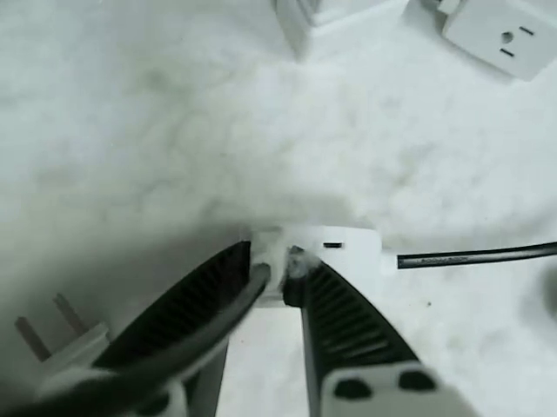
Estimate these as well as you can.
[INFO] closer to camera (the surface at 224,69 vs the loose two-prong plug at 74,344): the loose two-prong plug at 74,344
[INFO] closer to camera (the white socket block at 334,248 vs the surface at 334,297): the surface at 334,297
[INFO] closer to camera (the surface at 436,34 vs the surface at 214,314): the surface at 214,314
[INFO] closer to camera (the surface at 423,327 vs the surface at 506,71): the surface at 423,327
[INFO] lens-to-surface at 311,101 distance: 17 cm
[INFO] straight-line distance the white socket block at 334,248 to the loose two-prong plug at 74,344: 9 cm
